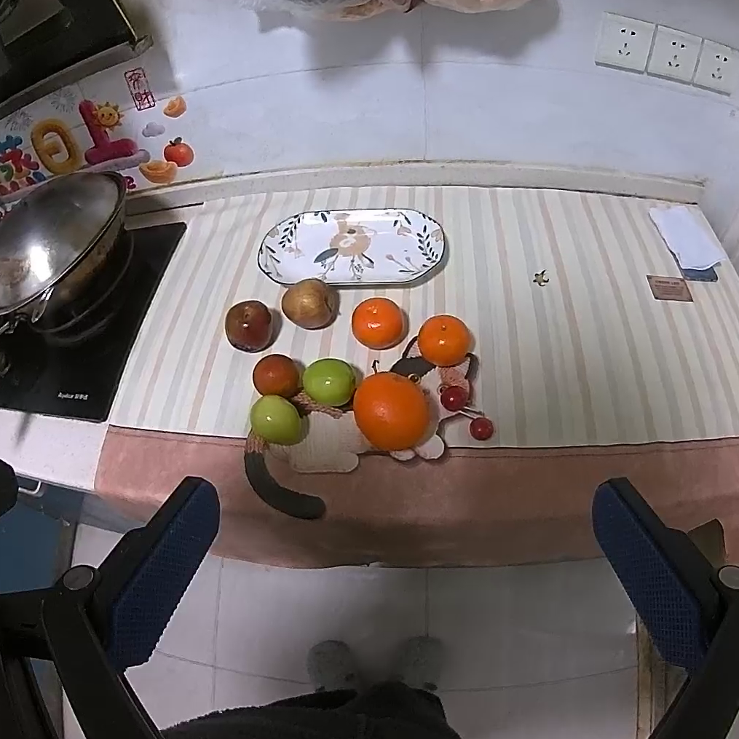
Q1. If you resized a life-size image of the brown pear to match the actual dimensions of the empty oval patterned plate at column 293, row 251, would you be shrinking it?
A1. no

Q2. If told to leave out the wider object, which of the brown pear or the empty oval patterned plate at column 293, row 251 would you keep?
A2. the brown pear

